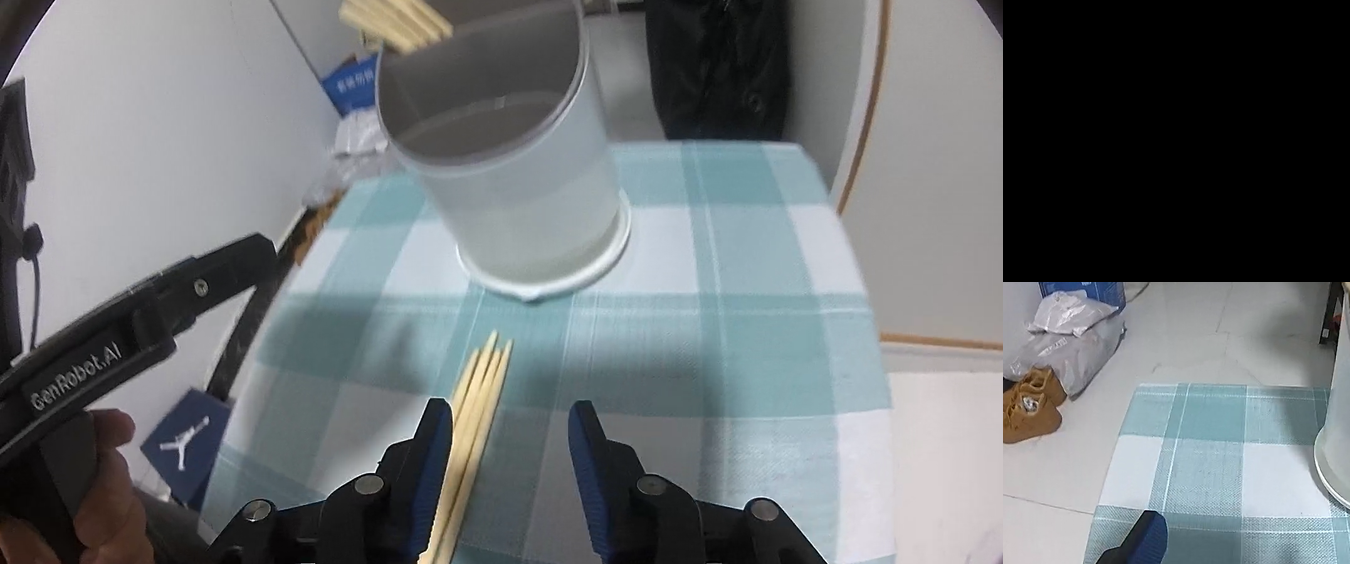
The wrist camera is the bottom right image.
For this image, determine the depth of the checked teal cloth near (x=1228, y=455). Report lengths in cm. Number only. 28.0
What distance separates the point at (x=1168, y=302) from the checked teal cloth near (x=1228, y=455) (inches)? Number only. 51.6
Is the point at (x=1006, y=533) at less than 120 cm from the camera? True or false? True.
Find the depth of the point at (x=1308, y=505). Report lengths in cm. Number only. 23.5
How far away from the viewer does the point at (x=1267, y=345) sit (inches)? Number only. 44.2
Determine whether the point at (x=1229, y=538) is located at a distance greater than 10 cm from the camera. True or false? True.
